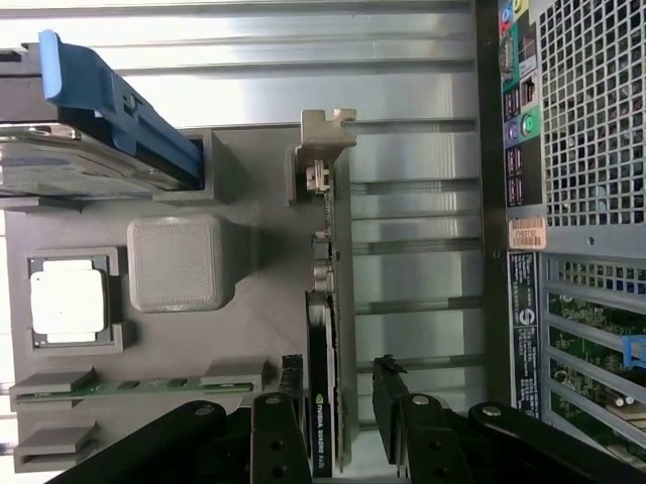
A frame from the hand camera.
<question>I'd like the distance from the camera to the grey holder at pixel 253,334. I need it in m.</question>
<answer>0.257 m.</answer>
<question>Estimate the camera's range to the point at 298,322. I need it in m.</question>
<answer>Maybe 0.258 m.</answer>
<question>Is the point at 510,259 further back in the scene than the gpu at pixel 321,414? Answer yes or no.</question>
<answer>yes</answer>
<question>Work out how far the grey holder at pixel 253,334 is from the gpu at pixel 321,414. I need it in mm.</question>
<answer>Roughly 88 mm.</answer>
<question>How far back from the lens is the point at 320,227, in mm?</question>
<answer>258 mm.</answer>
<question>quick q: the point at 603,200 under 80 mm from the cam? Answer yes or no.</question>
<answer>no</answer>
